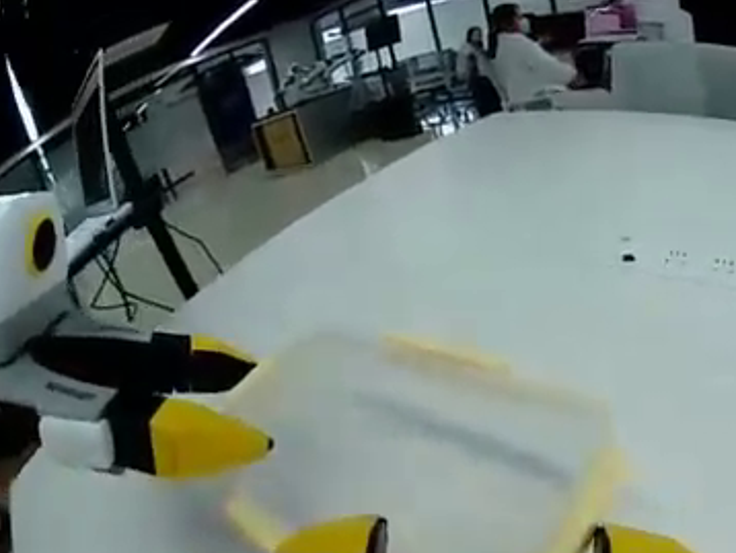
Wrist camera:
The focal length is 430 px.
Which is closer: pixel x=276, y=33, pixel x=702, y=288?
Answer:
Pixel x=702, y=288.
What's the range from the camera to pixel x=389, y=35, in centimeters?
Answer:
Roughly 426 centimeters.
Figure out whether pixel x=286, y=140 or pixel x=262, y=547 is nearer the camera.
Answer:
Pixel x=262, y=547.
